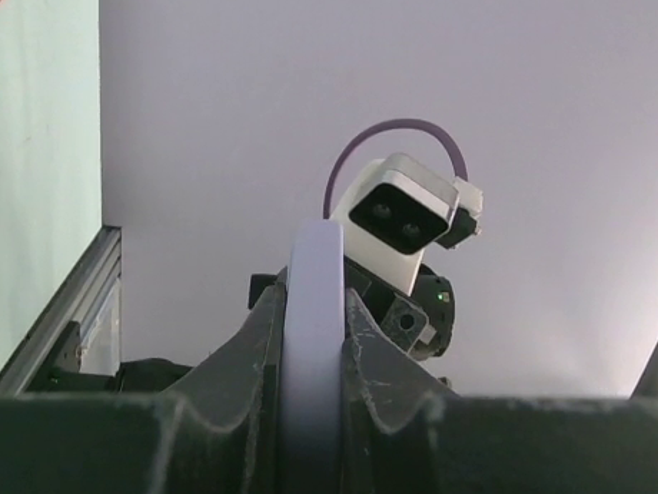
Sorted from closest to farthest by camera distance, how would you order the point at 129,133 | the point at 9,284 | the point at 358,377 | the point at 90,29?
the point at 358,377 < the point at 9,284 < the point at 90,29 < the point at 129,133

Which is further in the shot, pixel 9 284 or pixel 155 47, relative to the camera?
pixel 155 47

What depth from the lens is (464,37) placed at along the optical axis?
2.394 ft

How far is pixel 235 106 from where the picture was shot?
74.4 cm

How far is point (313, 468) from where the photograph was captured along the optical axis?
99 millimetres

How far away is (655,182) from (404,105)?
420 millimetres

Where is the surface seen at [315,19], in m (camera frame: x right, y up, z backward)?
(-0.018, 0.290, -0.702)

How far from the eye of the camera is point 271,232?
2.745 feet

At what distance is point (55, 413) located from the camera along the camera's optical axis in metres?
0.03

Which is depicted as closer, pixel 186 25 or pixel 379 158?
pixel 186 25

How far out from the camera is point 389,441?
4.5 cm

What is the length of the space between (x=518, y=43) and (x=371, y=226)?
56.7 cm

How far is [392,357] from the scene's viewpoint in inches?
3.77

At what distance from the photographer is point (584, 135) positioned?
81.0 cm

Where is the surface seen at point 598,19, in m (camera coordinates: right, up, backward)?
(0.357, 0.301, -0.734)

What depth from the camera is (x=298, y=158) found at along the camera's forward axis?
78.6cm

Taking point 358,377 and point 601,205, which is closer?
point 358,377

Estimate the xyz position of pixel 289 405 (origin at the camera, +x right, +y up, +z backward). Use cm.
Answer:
(-0.7, -2.8, -10.0)

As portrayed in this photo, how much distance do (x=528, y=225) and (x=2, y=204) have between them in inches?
28.32

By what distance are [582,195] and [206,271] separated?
1.926ft

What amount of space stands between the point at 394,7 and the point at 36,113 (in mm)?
450

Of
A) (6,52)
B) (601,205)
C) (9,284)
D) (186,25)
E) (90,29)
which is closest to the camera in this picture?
(6,52)

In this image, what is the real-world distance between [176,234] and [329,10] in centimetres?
38.2
